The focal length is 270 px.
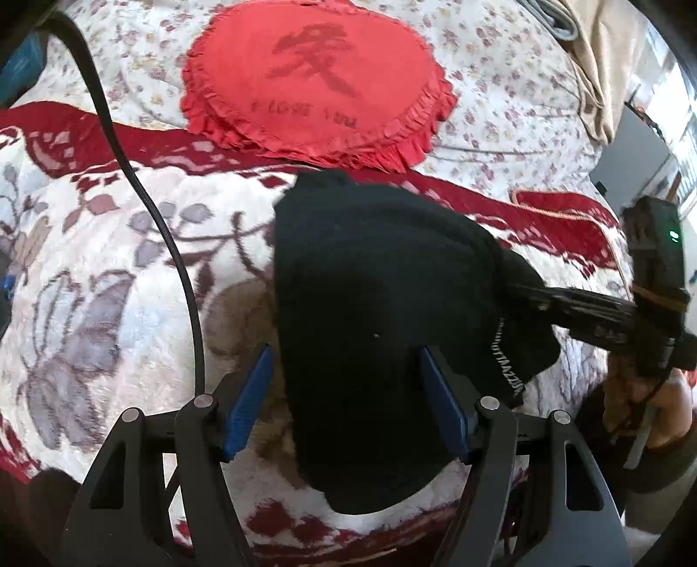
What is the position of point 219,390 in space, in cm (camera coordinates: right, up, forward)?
(-4.2, -3.5, 7.8)

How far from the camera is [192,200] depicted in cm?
20.1

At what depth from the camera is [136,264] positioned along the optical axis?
0.503ft

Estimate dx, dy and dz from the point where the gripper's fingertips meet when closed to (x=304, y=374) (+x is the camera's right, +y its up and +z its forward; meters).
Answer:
(-0.020, -0.008, -0.007)

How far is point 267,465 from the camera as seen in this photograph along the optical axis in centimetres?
12.5

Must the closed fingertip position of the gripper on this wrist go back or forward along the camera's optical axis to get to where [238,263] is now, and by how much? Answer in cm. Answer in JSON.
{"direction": "forward", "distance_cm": 5.1}

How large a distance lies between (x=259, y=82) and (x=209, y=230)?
0.209m

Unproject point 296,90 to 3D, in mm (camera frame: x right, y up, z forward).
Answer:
(-59, 233, 256)

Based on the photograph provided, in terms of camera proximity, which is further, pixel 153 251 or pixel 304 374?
pixel 153 251

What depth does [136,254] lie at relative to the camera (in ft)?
0.512

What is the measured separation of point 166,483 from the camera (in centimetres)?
9.8

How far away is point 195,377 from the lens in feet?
0.441

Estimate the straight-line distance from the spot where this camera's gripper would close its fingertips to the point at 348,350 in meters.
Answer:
0.009

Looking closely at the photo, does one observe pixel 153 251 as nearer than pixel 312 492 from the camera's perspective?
No

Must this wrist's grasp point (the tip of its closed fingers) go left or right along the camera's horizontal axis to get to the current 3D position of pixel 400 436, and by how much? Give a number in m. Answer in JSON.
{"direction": "right", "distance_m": 0.026}

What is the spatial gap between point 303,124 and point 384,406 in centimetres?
30.6

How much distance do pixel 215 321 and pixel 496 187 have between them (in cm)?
61.3

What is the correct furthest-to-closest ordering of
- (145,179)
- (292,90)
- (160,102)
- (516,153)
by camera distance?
(516,153) > (160,102) > (292,90) > (145,179)

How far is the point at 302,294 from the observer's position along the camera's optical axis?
13.6 centimetres

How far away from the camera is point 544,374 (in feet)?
0.723

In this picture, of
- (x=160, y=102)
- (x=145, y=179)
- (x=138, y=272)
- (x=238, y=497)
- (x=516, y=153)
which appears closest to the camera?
(x=238, y=497)

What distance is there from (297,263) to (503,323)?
13.9 cm

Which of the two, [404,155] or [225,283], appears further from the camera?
[404,155]

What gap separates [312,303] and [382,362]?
45 mm

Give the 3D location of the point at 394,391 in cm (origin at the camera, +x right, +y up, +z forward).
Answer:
(2.3, -4.9, 11.6)

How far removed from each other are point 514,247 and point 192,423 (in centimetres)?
38.5

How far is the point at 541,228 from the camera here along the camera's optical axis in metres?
0.412
